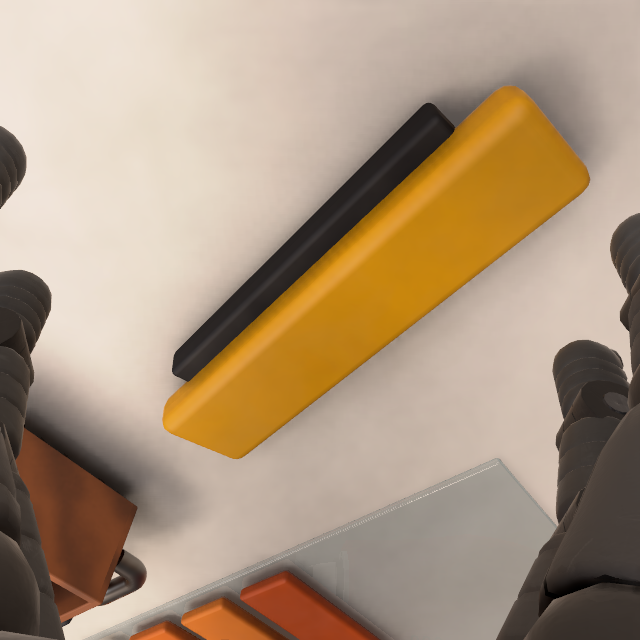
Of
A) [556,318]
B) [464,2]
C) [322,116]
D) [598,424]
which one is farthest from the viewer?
[556,318]

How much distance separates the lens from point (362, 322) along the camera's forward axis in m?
0.241

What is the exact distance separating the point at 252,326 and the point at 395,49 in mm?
127

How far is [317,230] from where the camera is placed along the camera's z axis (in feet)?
0.742

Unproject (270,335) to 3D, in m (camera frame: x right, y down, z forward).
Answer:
(-0.021, 0.007, 0.242)

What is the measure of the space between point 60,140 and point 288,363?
13.3 cm

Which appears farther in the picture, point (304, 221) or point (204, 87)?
point (304, 221)

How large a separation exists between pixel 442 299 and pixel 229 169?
105 millimetres

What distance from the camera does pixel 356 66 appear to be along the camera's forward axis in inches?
8.17

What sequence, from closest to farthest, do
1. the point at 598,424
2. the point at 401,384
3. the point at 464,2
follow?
the point at 598,424 → the point at 464,2 → the point at 401,384

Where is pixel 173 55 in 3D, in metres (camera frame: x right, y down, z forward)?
(-0.055, -0.099, 0.208)

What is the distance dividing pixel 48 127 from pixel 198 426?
0.148 metres

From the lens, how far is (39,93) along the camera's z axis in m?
0.218

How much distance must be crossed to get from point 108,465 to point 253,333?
15.8cm

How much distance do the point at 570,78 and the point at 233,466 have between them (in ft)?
0.861

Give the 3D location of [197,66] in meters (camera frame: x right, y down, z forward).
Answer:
(-0.046, -0.095, 0.210)

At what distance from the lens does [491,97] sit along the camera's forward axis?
196 mm

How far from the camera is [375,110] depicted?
0.216 meters

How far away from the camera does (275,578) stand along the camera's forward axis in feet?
1.258

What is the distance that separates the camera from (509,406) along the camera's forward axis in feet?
0.980

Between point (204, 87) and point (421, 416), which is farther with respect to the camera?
point (421, 416)

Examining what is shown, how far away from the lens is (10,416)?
0.346 feet

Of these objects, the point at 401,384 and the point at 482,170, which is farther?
the point at 401,384
